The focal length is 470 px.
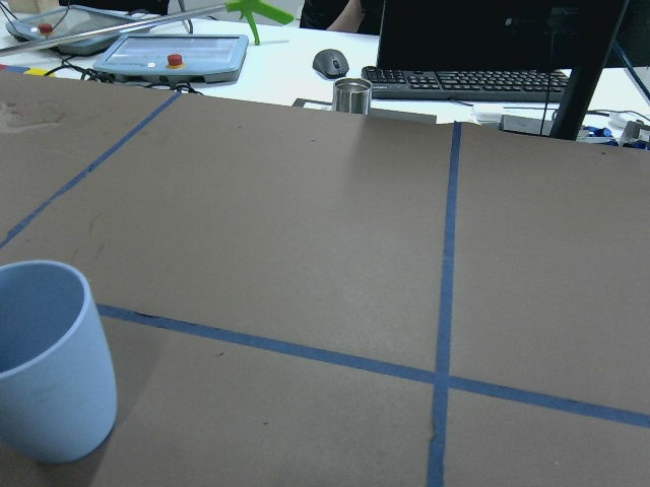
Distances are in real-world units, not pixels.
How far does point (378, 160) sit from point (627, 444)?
370 mm

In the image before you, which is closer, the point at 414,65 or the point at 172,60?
the point at 414,65

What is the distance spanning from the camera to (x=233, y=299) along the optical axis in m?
0.39

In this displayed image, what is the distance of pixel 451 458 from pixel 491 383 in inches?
2.61

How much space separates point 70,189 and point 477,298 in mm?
426

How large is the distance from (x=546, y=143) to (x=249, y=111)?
39.8cm

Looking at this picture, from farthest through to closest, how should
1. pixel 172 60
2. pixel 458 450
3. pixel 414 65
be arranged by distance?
1. pixel 172 60
2. pixel 414 65
3. pixel 458 450

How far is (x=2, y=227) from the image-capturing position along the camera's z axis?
1.470ft

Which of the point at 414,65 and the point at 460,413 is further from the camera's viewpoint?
the point at 414,65

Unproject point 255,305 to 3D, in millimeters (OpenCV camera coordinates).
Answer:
(-58, 52, 382)

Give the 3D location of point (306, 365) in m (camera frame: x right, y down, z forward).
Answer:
(-0.014, 0.090, 0.339)

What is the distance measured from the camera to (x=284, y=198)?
498mm

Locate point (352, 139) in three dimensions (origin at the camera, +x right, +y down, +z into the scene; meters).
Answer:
(0.034, -0.131, 0.599)

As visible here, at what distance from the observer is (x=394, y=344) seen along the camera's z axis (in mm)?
357

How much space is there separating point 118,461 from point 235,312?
0.13 metres

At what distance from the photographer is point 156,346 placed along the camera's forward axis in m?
0.35

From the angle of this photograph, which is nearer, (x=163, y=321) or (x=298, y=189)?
(x=163, y=321)

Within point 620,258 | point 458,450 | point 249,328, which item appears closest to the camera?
point 458,450

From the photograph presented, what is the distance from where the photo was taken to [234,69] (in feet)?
3.16

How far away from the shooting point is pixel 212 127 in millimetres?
614

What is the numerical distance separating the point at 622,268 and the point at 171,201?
440 millimetres

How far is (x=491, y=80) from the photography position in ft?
3.22

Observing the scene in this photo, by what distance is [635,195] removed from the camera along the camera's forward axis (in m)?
0.52
